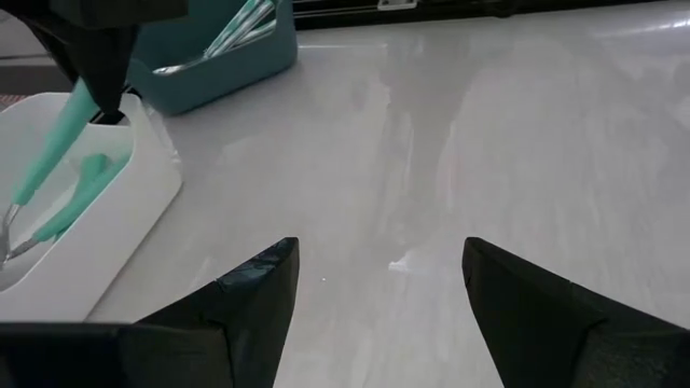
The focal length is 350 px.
Are my finger tips less than 300 millimeters off from the mint-green handle @ (x=80, y=109)?
=> Yes
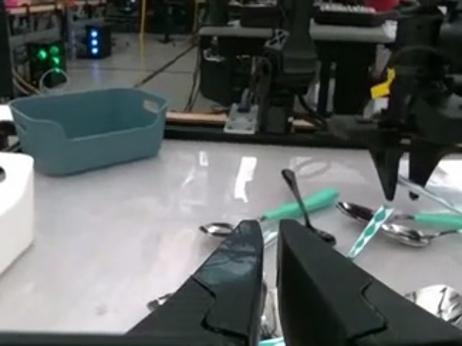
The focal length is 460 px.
Are my finger tips less than 200 millimeters off from the mint-green-handled spoon @ (x=321, y=200)?
=> No
